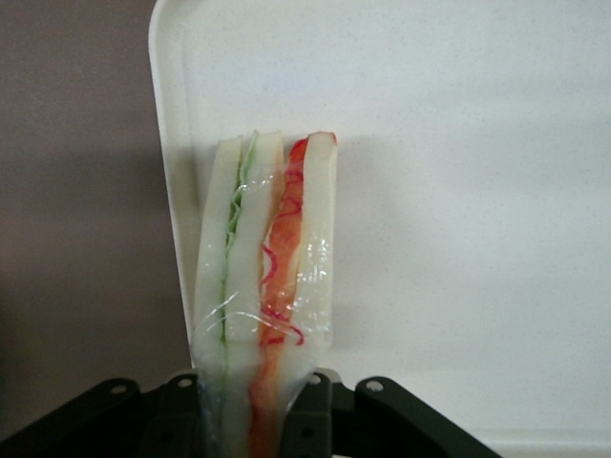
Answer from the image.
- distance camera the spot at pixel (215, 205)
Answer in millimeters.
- 131 millimeters
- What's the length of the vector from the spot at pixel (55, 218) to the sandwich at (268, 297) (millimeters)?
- 154 millimeters
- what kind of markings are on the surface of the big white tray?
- tiny faint speckles
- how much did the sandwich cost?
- can't tell from the photo
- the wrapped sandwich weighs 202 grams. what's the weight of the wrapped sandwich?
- it weighs 202 grams.
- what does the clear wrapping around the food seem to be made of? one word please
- plastic
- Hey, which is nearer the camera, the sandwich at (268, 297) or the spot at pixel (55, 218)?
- the sandwich at (268, 297)
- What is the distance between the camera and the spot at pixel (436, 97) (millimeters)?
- 172 millimeters
